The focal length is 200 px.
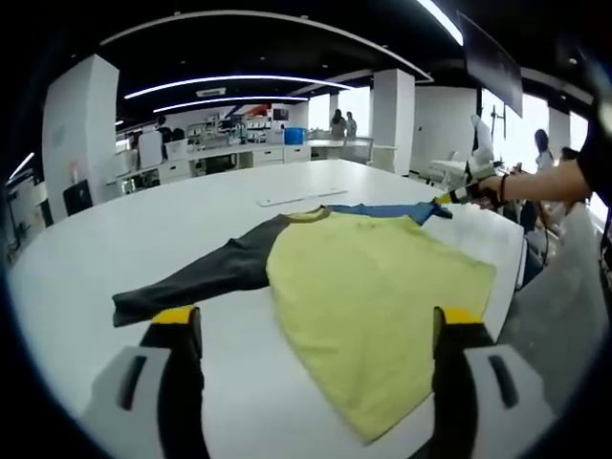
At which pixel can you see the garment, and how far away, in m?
[373,296], 0.254 m

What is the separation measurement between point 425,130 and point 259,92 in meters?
5.404

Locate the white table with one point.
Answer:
(86,258)

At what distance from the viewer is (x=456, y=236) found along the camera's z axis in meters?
0.405

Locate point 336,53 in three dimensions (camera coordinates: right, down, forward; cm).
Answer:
(45.3, -369.8, 315.4)

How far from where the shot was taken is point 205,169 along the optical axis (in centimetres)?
285.0

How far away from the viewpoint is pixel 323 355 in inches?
7.04

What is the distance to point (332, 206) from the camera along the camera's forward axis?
53.6cm

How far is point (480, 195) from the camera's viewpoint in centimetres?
35.9

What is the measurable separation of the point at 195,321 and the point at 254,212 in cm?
43.6

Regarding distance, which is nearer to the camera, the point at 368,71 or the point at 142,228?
the point at 142,228

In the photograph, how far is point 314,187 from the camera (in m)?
0.701

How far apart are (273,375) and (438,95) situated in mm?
6029

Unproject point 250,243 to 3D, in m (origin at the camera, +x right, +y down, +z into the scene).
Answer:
(-0.121, 0.034, 0.363)

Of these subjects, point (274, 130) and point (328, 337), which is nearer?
point (328, 337)

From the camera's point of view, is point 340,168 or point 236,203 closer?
point 236,203

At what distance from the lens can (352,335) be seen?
202mm

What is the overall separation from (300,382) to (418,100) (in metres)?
6.192

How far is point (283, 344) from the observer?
19.1 cm
